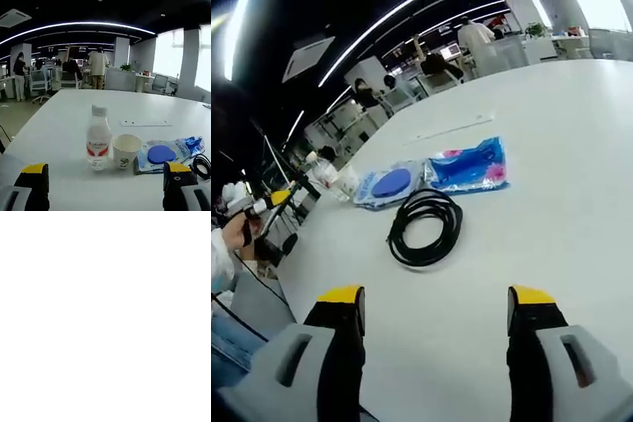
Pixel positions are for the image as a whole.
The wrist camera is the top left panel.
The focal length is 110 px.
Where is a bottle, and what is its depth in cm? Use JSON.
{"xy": [98, 139], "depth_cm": 21.2}
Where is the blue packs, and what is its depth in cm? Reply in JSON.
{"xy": [165, 153], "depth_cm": 31.1}
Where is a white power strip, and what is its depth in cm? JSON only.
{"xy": [145, 122], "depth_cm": 51.5}
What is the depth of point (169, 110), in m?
0.694
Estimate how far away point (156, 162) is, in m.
0.281
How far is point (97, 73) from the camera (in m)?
2.556
